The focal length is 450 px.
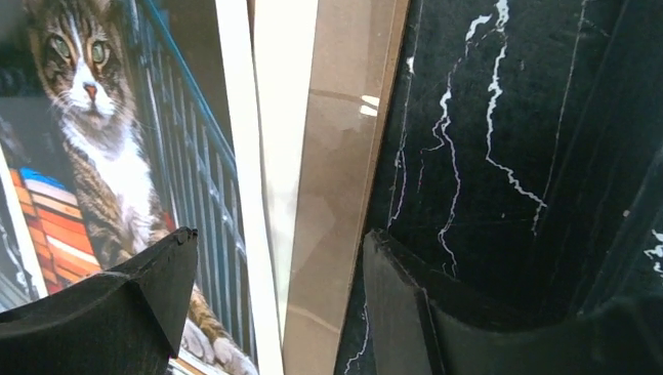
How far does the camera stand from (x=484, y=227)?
131 millimetres

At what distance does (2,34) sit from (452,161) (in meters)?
0.283

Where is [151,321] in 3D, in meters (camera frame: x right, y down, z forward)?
(-0.042, 0.031, 0.100)

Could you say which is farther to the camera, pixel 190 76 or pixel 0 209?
pixel 0 209

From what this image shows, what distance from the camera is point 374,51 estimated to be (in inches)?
5.08

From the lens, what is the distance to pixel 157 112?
195mm

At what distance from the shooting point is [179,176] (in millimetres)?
203

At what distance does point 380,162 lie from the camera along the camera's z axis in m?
0.142

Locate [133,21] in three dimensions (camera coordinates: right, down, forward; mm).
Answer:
(-84, -71, 182)

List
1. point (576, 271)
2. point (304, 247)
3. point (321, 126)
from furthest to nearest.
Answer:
point (304, 247) → point (321, 126) → point (576, 271)

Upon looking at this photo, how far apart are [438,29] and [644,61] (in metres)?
0.046

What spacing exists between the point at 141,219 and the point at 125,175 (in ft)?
0.084

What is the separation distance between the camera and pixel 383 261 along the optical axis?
0.376ft

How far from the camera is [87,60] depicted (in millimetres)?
213

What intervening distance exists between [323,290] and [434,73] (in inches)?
3.75

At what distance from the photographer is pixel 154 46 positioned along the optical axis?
18.1 centimetres

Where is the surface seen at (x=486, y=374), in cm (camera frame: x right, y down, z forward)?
(1.9, 2.3, 5.6)

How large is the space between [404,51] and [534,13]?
33mm

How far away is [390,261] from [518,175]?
42mm

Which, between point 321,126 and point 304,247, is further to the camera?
point 304,247

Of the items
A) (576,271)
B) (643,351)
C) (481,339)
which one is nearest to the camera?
(643,351)

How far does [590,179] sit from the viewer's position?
0.112m

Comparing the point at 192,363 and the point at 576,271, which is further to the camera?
the point at 192,363
